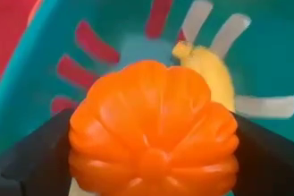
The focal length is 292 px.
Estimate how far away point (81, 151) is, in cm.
8.6
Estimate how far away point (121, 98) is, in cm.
8.7
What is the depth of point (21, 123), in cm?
15.3
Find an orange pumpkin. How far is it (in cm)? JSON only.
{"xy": [152, 147], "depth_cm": 8.3}
